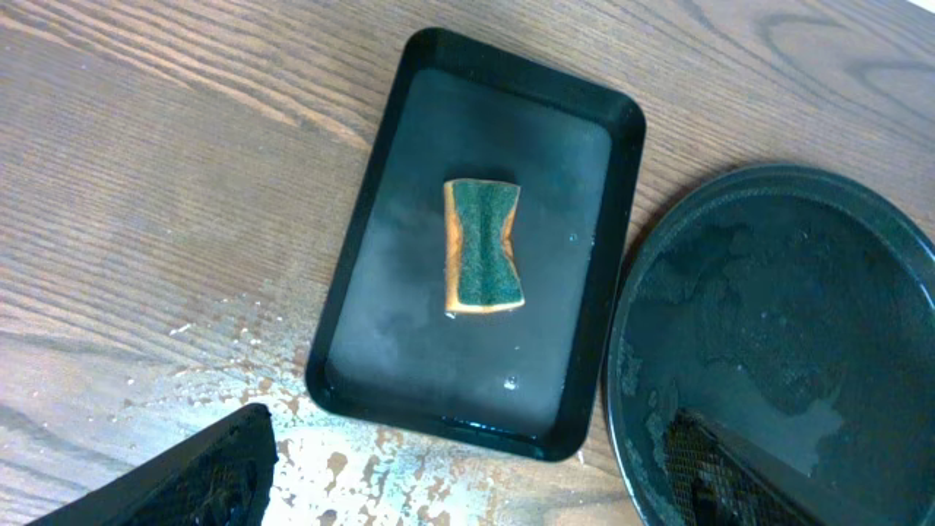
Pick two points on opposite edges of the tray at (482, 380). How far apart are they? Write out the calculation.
Physical size: about 27.6 cm
Edge pixels: (438, 435), (525, 61)
Size in the image = sqrt((525 - 438)^2 + (435 - 61)^2) = 384 px
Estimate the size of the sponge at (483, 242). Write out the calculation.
Physical size: about 9.2 cm
Edge pixels: (483, 180), (485, 313)
Size in the image = sqrt((485 - 483)^2 + (313 - 180)^2) = 133 px
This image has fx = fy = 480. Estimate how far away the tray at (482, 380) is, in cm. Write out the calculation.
Distance = focal length * physical size / size in the image = 480 * 27.6 / 384 = 34.5 cm
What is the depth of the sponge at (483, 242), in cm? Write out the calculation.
Distance = focal length * physical size / size in the image = 480 * 9.2 / 133 = 33.2 cm
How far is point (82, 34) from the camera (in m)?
0.324
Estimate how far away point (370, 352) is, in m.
0.331
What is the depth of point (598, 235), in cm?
37.2
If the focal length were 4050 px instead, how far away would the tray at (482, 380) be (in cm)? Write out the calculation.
Distance = focal length * physical size / size in the image = 4050 * 27.6 / 384 = 291.1 cm
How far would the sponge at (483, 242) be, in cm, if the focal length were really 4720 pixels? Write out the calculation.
Distance = focal length * physical size / size in the image = 4720 * 9.2 / 133 = 326.5 cm
